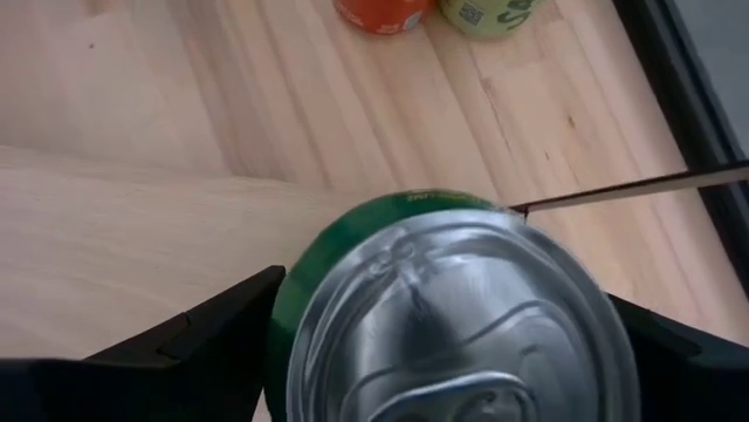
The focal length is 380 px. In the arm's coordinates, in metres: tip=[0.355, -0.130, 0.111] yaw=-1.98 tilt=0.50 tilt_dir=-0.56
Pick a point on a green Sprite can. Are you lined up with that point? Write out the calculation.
Green Sprite can: at (446, 321)
Spot straight below the gripper: (408, 279)
Error right in the picture ~ -0.002 m
Error up in the picture ~ -0.005 m
Picture right, in the arm's axes = (cos(yaw), sin(yaw)) = (cos(-1.98), sin(-1.98)) = (-0.398, -0.917)
Picture up, in the arm's axes = (-sin(yaw), cos(yaw)) = (0.917, -0.398)
Move = error right * picture right + error up * picture up = -0.002 * (-0.398, -0.917) + (-0.005) * (0.917, -0.398) = (-0.004, 0.004) m
Target = tip + move = (0.355, -0.130) + (-0.004, 0.004) = (0.351, -0.126) m
Distance to move = sqrt((-0.004)**2 + 0.004**2) = 0.006 m
Lined up (within 0.02 m)? 0.006 < 0.02, so yes
